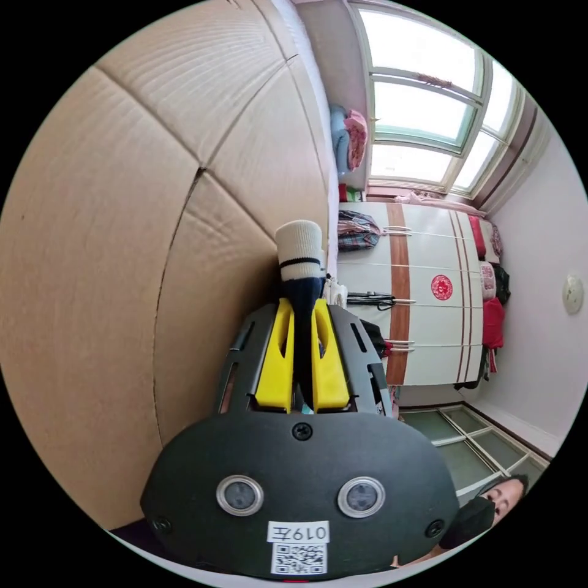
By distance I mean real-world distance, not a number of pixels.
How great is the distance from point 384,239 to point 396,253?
0.27 metres

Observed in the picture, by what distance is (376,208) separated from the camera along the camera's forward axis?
232.3 centimetres

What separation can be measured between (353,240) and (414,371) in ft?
6.30

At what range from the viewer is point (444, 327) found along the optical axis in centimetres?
179.2

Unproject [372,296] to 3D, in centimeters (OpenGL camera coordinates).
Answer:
(98.4, 1.6, -212.5)

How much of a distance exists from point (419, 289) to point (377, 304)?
2.123ft

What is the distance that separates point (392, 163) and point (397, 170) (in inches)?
7.75

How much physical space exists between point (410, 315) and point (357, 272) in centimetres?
93.0

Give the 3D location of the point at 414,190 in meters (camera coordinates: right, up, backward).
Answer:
(2.147, 1.961, -2.341)

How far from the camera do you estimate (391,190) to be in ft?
8.12

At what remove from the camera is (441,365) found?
170.7cm

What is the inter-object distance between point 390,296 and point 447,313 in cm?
89.3

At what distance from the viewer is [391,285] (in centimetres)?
212.0

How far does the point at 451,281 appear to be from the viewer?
1845 millimetres

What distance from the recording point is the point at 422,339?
1.87 m

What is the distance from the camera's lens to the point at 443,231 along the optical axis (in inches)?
77.51

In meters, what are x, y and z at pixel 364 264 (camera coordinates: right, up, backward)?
(0.944, 0.465, -2.255)

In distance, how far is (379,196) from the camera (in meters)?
2.56
